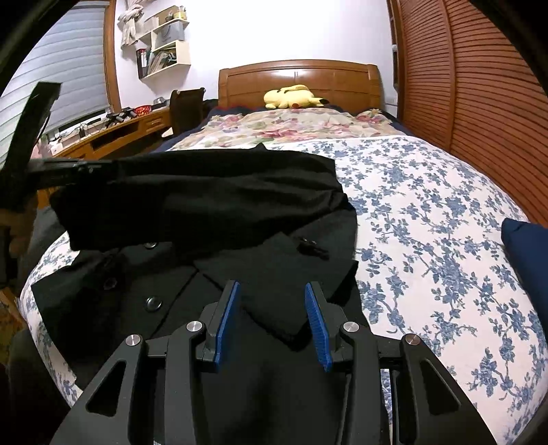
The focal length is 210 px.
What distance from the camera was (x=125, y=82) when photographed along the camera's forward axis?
1.287 metres

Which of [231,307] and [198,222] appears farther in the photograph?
[198,222]

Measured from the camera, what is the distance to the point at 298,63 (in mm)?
1382

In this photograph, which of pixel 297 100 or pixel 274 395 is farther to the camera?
pixel 297 100

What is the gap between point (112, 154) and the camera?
1.150 metres

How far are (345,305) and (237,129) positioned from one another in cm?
109.1

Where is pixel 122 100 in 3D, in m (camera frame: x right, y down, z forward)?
(-1.472, -1.301, 1.339)

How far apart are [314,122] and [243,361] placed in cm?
127.4

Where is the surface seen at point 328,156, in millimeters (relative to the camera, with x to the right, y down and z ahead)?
(140, -196, 492)

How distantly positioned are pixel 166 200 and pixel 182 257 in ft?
0.257

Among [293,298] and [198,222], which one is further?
[198,222]

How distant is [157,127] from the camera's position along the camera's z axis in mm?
1494

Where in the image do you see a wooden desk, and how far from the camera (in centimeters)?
(113, 135), 112.8 centimeters

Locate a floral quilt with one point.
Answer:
(291, 125)

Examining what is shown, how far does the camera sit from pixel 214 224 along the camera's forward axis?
248 millimetres

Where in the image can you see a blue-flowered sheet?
(428,223)

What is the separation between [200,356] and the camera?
64 millimetres

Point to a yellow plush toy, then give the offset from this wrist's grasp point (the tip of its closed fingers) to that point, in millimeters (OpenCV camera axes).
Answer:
[291,96], offset (145, -1114, 1257)

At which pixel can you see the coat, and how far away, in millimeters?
[223, 192], 259 millimeters

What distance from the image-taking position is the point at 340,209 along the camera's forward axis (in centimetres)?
31.7

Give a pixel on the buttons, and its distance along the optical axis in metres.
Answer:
(152, 303), 0.203 metres

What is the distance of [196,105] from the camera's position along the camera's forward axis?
4.433 feet

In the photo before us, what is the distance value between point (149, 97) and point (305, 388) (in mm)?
2636
